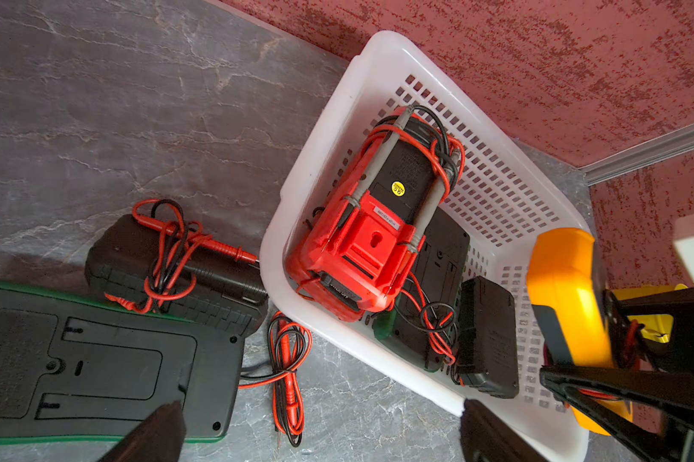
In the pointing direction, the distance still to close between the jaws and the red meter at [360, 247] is 0.127 m.
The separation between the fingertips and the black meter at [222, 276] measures 0.127 m.
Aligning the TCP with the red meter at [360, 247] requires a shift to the right.
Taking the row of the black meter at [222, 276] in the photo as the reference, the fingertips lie below it.
